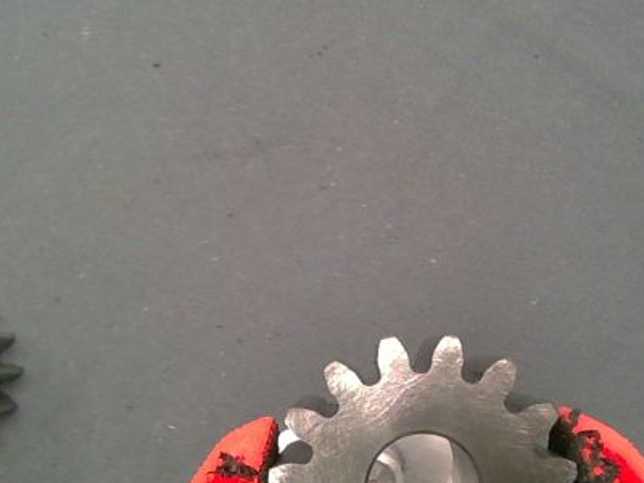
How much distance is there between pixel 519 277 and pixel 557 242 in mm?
15

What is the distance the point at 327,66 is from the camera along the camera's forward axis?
190 mm

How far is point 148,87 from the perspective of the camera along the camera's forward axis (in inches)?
7.63

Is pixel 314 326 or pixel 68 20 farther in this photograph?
pixel 68 20

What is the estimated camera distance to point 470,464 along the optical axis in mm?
80

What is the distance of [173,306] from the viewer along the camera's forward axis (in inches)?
7.18

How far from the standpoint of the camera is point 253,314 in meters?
0.180

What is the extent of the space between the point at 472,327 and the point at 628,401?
0.159 ft

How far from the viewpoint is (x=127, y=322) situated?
0.183 m

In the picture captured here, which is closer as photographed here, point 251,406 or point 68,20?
point 251,406

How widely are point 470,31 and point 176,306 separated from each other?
0.396ft

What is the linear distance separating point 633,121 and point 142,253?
15.1 cm

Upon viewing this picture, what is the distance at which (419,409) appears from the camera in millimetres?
80

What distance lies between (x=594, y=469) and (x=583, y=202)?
0.384 feet

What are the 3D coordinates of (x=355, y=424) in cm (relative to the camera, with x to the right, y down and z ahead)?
(0.4, 2.4, 8.0)

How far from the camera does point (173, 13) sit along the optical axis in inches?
7.76

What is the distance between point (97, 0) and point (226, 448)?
165 mm

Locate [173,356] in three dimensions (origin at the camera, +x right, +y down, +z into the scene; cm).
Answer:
(-4.3, 3.3, 18.0)

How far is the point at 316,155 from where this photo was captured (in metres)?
0.186

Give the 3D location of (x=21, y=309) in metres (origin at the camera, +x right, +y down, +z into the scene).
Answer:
(-0.088, 0.020, 0.186)
